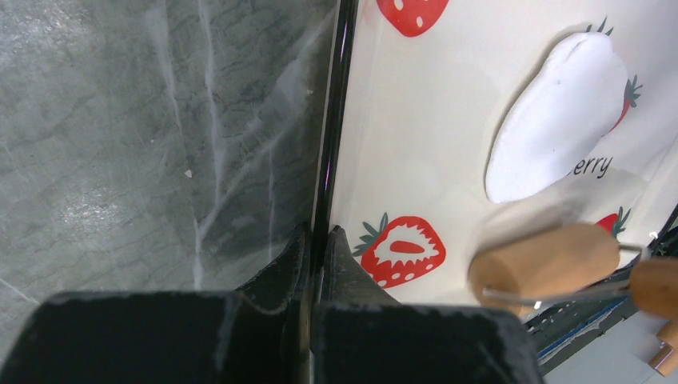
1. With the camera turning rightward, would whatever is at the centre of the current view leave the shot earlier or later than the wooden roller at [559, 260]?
earlier
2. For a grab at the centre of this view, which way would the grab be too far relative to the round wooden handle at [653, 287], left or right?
left
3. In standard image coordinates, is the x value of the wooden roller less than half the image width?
no
